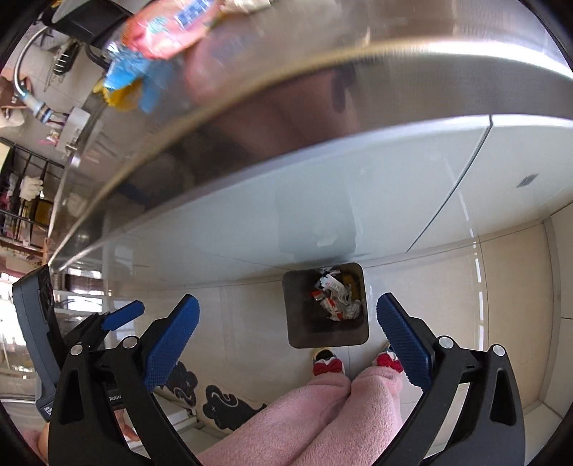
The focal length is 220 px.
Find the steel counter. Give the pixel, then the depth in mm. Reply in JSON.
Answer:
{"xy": [323, 90], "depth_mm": 56}

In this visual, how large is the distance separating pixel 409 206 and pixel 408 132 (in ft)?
0.572

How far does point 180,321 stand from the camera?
0.280 feet

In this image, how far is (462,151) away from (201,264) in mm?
494

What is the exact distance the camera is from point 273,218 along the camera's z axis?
0.719ft

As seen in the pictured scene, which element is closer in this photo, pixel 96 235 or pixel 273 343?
pixel 96 235

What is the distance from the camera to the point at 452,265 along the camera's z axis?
2.047ft

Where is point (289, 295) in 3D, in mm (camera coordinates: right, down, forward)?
(10, 150, 541)

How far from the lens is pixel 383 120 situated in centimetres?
6.8

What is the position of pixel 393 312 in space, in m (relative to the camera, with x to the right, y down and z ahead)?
(0.050, 0.035, 0.089)

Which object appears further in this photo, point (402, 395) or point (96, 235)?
point (402, 395)

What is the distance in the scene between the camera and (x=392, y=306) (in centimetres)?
9.1

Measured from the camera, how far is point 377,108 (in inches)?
2.44

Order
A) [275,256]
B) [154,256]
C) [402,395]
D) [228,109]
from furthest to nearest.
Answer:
[402,395]
[275,256]
[154,256]
[228,109]

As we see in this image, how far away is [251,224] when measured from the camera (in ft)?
0.751

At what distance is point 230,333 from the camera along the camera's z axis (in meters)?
0.940

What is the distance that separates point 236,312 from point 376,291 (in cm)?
61.2

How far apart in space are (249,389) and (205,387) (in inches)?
12.34
